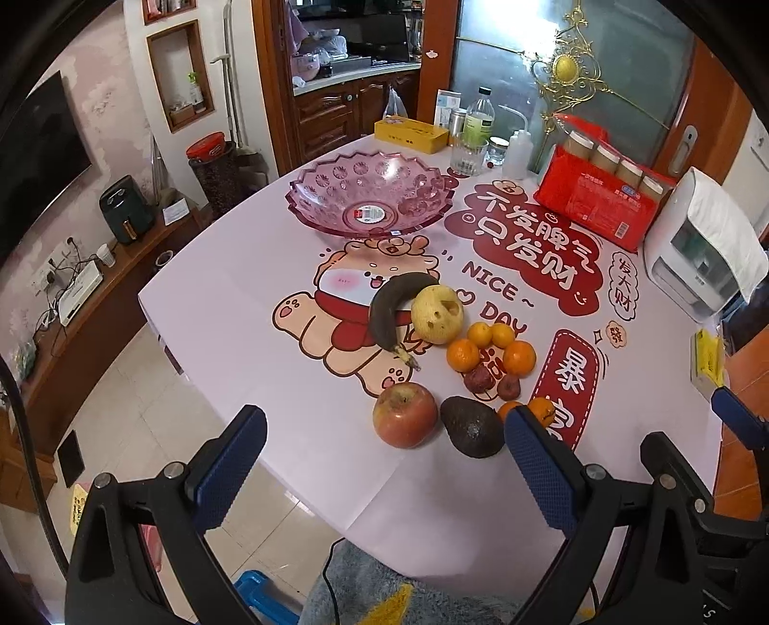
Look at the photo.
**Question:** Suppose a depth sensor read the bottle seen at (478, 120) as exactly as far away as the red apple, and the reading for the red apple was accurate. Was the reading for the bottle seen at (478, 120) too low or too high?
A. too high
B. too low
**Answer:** B.

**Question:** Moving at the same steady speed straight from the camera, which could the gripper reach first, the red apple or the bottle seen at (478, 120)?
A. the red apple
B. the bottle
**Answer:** A.

